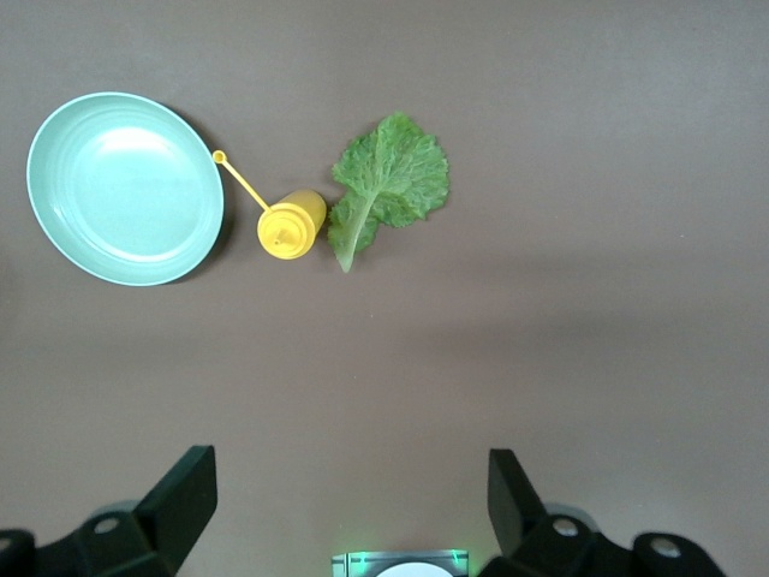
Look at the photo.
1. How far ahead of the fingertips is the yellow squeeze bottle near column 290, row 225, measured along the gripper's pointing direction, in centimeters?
22.3 cm more.
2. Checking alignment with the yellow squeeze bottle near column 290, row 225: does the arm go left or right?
For the yellow squeeze bottle near column 290, row 225, it's left.
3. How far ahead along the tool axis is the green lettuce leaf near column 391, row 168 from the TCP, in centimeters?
The green lettuce leaf near column 391, row 168: 34.8 cm.
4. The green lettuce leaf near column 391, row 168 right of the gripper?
Yep
